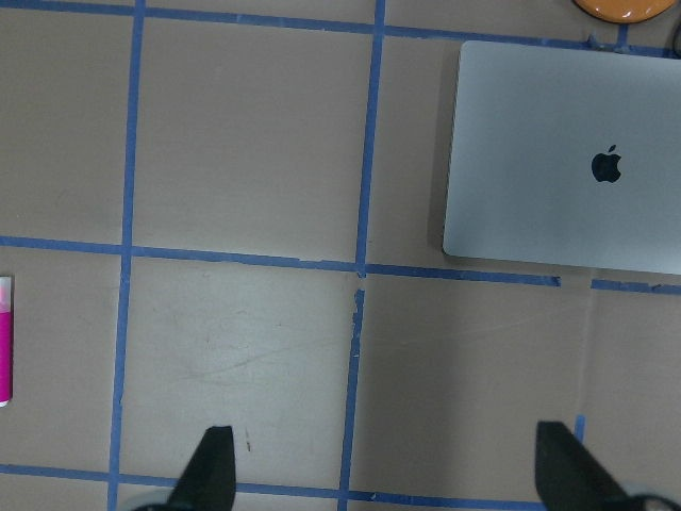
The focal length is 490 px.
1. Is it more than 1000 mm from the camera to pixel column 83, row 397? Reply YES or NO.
NO.
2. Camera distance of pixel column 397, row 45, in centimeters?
About 49.2 cm.
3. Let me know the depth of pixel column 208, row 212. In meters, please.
About 0.501 m.
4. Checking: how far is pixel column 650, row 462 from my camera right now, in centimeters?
About 51.6 cm.
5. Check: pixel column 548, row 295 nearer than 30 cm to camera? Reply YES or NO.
NO.
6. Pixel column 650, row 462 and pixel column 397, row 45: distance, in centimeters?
About 50.5 cm.
